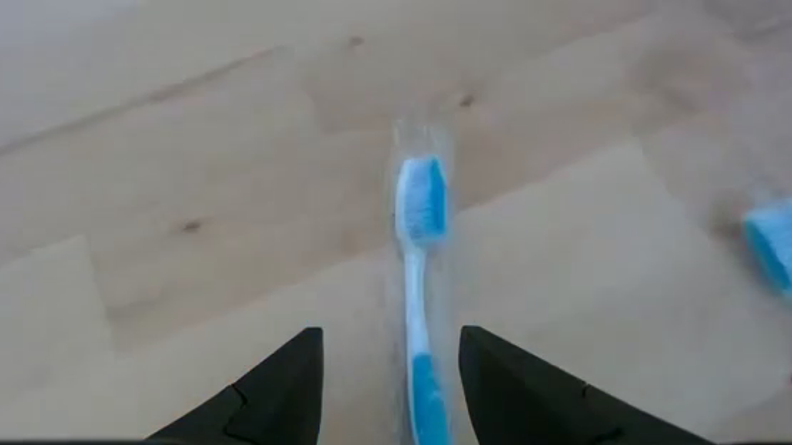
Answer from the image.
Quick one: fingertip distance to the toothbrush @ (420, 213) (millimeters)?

61

